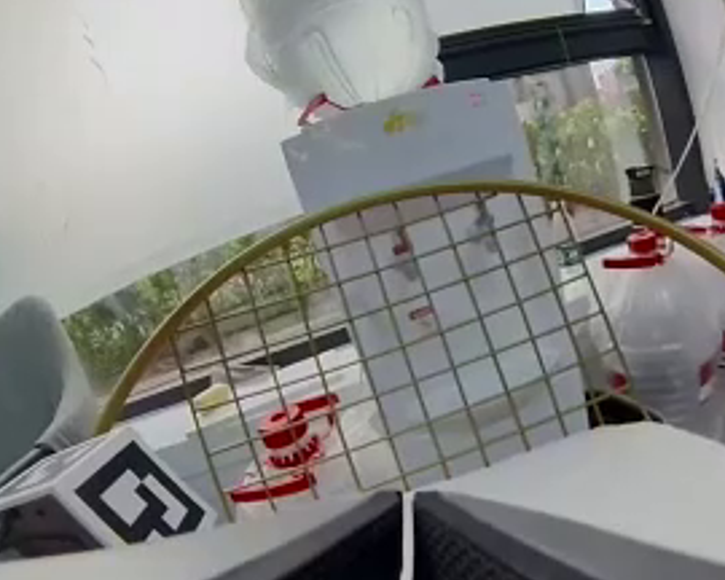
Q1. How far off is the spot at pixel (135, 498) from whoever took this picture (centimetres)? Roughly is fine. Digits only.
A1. 15

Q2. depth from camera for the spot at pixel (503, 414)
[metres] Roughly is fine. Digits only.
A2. 0.52

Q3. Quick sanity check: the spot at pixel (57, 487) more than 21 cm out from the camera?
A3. no

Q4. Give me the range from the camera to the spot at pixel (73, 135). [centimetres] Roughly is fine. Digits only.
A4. 109

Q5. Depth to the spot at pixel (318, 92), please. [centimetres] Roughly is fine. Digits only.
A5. 53

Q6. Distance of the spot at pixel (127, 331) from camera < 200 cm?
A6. yes

